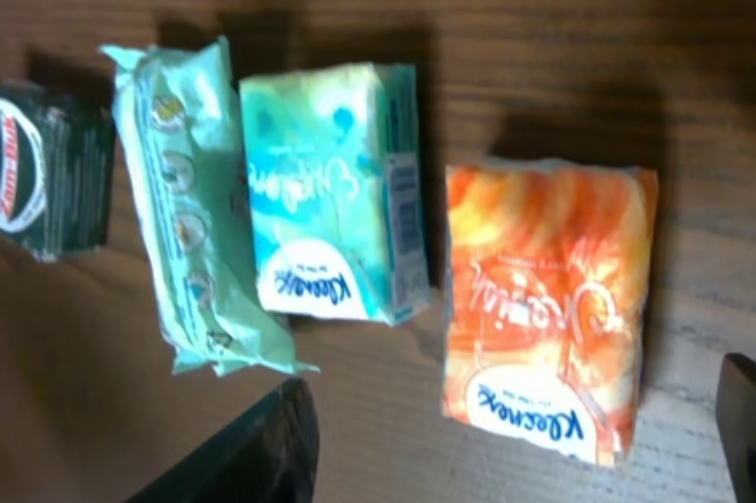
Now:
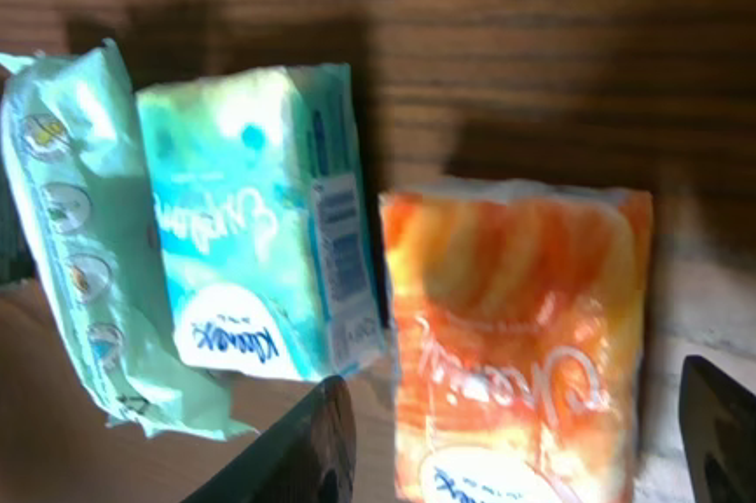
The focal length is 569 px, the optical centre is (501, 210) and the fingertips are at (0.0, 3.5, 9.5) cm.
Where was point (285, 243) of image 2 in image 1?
[363, 204]
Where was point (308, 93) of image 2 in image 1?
[387, 85]
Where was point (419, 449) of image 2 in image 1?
[468, 370]
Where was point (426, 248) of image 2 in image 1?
[484, 206]
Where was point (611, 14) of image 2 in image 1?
[631, 34]
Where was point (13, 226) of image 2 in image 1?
[95, 197]
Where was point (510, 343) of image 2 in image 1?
[548, 278]
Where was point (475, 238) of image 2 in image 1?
[524, 198]
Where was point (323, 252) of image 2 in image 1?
[392, 214]
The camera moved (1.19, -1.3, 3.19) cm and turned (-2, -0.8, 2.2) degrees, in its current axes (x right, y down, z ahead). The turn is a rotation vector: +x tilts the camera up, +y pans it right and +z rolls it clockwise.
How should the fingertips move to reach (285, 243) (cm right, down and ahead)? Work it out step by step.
Same point in image 1: (363, 204)
Lens distortion: small
With the camera's turn undone = (363, 204) rotated by (2, 0.8, -2.2) degrees = (371, 189)
Disparity in x = 371 − 285 = 86 px
Pixels from centre = 371 − 501 = -130 px
Depth = (focal length × move right − pixels from centre × move ahead) / disparity = (569 × 1.19 − (-130) × 3.19) / 86 = (677.11 − (-414.7)) / 86 = 1091.81 / 86 = 12.7 cm
Right of the camera = (x − centre x) × depth / focal length = (285 − 501) × 12.7 / 569 = -4.8 cm
Down from the camera = (y − centre y) × depth / focal length = (243 − 210) × 12.7 / 569 = 0.7 cm
From the fingertips = (right, down, depth) − fingertips = (-4.8, 0.7, 12.7) − (0.0, 3.5, 9.5) = (-4.8, -2.8, 3.2) cm
Between the fingers? no
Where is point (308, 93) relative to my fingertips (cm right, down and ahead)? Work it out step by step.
Same point in image 1: (387, 85)
Lens distortion: small
With the camera's turn undone = (387, 85) rotated by (2, 0.8, -2.2) degrees = (389, 69)
Disparity in x = 389 − 308 = 81 px
Pixels from centre = 389 − 501 = -112 px
Depth = (focal length × move right − pixels from centre × move ahead) / disparity = (569 × 1.19 − (-112) × 3.19) / 81 = (677.11 − (-357.28)) / 81 = 1034.39 / 81 = 12.8 cm
Right of the camera = (x − centre x) × depth / focal length = (308 − 501) × 12.8 / 569 = -4.3 cm
Down from the camera = (y − centre y) × depth / focal length = (93 − 210) × 12.8 / 569 = -2.6 cm
From the fingertips = (right, down, depth) − fingertips = (-4.3, -2.6, 12.8) − (0.0, 3.5, 9.5) = (-4.3, -6.1, 3.3) cm
Between the fingers? no
